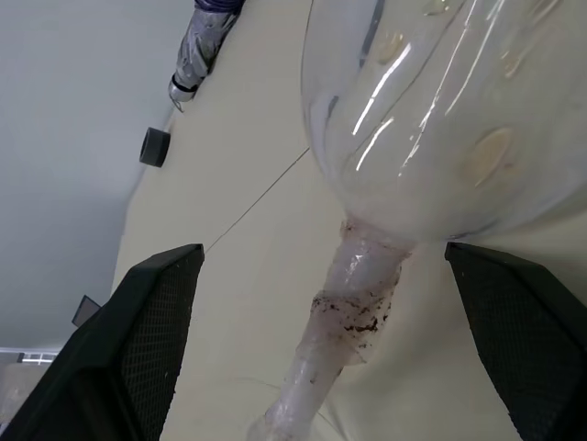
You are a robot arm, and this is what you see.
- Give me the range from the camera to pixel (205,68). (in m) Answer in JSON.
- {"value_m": 0.454}
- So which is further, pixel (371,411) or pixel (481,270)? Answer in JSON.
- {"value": "pixel (371,411)"}
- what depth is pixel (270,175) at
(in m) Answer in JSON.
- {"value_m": 0.249}
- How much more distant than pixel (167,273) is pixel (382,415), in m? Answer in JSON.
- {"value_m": 0.041}
